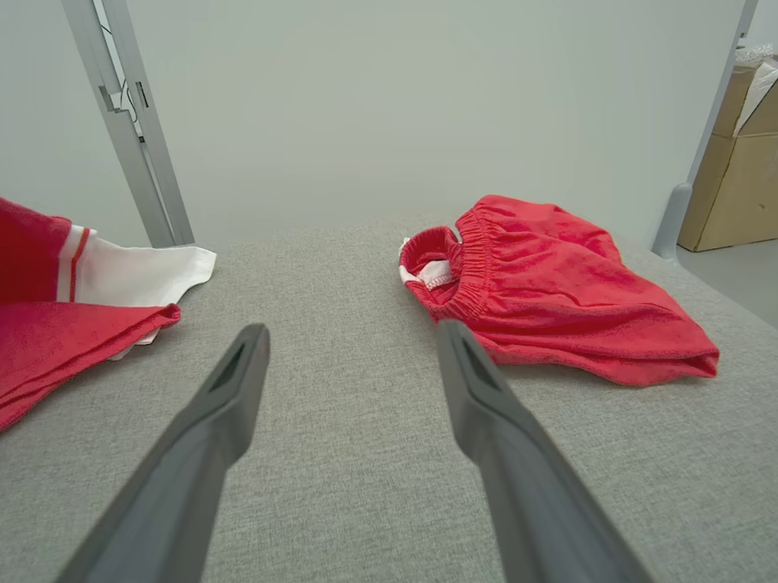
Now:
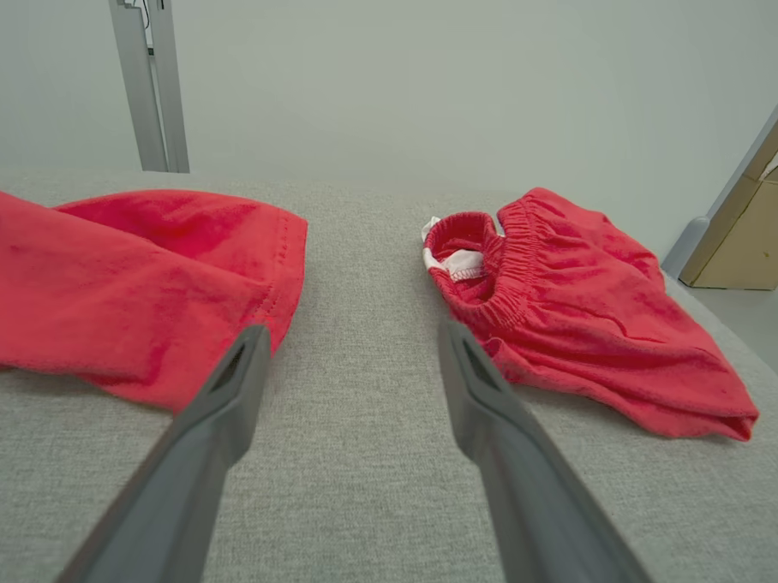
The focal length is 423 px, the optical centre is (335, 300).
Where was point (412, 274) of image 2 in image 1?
[395, 290]
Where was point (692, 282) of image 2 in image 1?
[695, 247]
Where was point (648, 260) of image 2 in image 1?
[601, 237]
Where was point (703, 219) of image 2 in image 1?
[684, 185]
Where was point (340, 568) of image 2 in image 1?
[359, 537]
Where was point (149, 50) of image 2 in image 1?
[140, 138]
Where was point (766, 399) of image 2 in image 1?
[737, 338]
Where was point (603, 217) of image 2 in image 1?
[555, 208]
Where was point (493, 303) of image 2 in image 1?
[457, 299]
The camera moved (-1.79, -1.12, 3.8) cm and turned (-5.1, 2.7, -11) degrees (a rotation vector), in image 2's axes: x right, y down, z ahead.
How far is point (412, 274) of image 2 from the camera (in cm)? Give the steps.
Match in image 1: (395, 290)
Lens distortion: small
Without the rotation = (395, 290) rotated by (5.1, -2.7, 11) degrees = (380, 262)
Shift in x = 380 - 412 = -32 px
Pixels from centre = 380 - 335 = 45 px
Depth = (focal length · move right - pixels from centre · move ahead) / shift = (423 · (-1.79) - 45 · 3.8) / (-32) = (-757.17 - 171) / (-32) = -928.17 / (-32) = 29.0 cm
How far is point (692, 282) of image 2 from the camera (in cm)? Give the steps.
Match in image 1: (695, 247)
Lens distortion: too large to triangulate
Depth ≈ 103.2 cm
